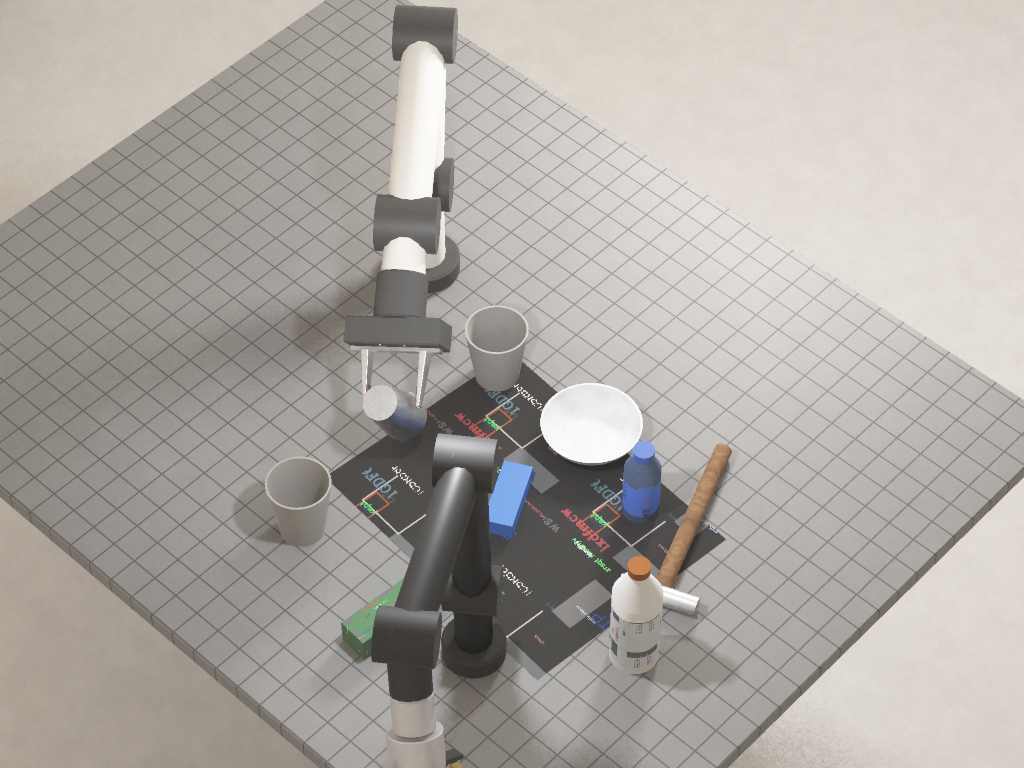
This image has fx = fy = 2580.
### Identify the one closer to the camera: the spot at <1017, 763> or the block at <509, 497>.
the block at <509, 497>

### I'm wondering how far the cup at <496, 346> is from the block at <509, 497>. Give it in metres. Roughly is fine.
0.3 m

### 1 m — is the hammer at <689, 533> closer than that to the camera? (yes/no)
no

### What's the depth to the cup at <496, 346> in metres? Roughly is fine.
3.8 m

